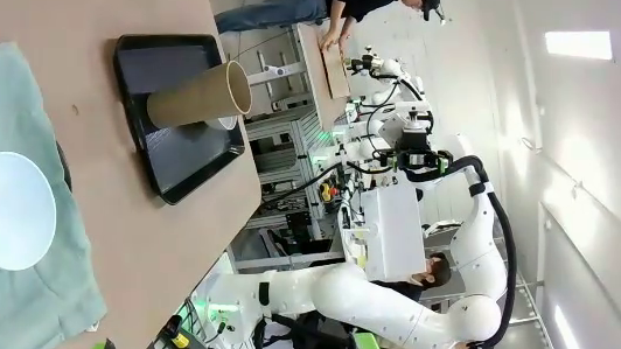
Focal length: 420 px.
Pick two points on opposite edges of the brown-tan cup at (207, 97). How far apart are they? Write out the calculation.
Real size ≈ 17.3 cm
Opposite edges: (149, 117), (248, 84)
Size in the image = sqrt((248 - 149)^2 + (117 - 84)^2) = 104 px
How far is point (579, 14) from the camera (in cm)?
211.0
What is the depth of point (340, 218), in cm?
251.5
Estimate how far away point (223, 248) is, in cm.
89.0
